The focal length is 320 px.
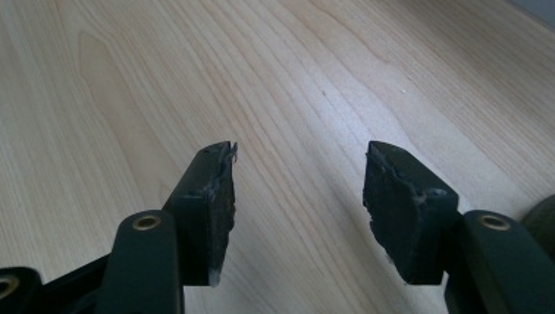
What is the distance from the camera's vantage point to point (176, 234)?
73mm

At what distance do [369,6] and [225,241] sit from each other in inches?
5.64

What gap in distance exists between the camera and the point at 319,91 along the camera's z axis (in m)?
0.159

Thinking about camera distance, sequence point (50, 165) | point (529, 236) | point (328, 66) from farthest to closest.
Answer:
1. point (50, 165)
2. point (328, 66)
3. point (529, 236)

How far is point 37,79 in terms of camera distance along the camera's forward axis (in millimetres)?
204

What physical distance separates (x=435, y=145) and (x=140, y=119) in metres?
0.152

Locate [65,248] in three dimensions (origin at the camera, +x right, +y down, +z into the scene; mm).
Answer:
(-111, 48, 166)

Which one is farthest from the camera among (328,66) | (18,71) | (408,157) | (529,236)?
(18,71)

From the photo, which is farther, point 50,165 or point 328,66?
point 50,165

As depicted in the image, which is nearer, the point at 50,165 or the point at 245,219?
the point at 245,219

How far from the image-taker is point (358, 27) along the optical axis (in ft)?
0.538

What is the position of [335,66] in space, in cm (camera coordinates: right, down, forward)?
(2.9, -4.6, 16.1)

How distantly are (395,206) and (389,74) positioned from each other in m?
0.093

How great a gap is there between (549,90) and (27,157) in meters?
0.274

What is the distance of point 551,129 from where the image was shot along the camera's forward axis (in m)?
0.132

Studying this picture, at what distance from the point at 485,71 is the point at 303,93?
84 mm

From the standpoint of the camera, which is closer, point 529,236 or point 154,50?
point 529,236

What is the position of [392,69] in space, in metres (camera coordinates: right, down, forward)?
(0.056, -0.042, 0.154)

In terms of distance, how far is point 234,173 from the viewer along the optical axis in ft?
0.516

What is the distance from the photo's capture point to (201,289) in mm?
145

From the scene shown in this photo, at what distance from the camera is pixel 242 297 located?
5.54 inches

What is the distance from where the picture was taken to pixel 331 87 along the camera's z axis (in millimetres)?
158
